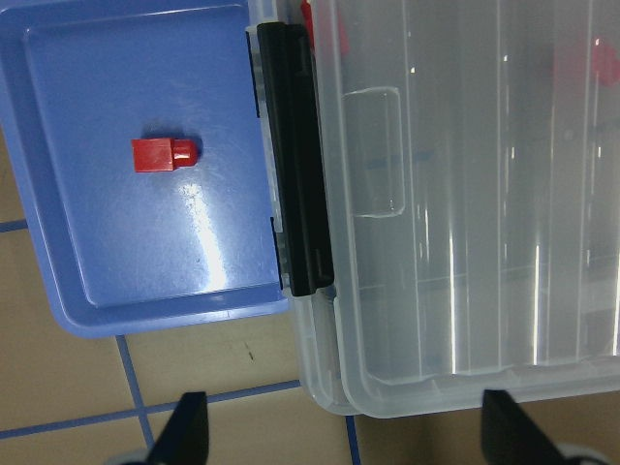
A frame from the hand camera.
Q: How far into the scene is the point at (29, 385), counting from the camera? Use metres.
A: Close to 0.50 m.
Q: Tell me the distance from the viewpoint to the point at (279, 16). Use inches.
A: The camera is 11 in from the point at (279, 16).
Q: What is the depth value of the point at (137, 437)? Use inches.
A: It's about 21 in away.
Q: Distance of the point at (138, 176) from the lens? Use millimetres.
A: Depth: 458 mm.
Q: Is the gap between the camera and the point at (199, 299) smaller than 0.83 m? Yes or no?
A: Yes.
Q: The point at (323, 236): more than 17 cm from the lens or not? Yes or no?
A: Yes.
